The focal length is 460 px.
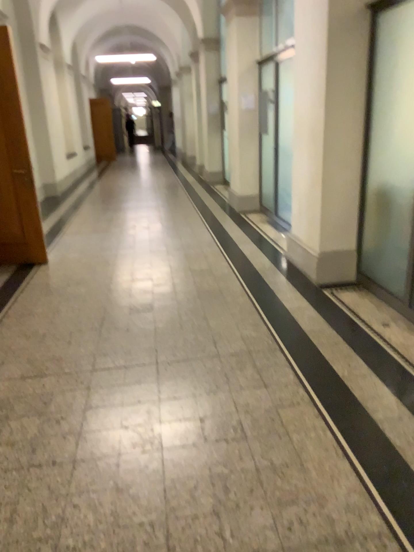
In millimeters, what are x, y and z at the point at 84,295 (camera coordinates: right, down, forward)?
(-1108, 188, 4082)

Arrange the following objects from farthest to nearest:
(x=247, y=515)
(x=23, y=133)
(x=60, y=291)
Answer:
(x=23, y=133) > (x=60, y=291) > (x=247, y=515)

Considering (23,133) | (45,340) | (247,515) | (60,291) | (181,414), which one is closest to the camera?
(247,515)

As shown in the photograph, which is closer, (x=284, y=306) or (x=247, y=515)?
(x=247, y=515)

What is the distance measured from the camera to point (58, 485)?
1.95 m

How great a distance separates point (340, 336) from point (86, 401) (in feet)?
5.59

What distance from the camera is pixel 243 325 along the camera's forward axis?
11.0ft

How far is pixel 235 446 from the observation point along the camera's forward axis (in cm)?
213

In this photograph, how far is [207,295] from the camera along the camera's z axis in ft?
13.0

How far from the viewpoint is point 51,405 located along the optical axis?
2504mm

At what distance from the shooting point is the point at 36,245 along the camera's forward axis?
4926 millimetres

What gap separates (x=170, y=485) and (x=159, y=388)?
746mm

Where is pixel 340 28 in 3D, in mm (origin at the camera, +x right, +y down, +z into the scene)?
(1006, -1866, 3455)

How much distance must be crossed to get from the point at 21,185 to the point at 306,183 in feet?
9.47

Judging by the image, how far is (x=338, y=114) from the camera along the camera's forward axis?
12.0 feet

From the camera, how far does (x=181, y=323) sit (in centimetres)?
344

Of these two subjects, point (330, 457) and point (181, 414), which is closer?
point (330, 457)

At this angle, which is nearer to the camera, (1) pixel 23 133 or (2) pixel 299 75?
(2) pixel 299 75

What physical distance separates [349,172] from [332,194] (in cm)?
23

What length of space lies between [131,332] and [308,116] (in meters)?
2.34

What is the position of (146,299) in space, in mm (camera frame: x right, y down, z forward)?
(-525, 217, 3912)

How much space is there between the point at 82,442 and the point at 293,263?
3.00 metres

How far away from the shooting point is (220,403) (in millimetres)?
2457
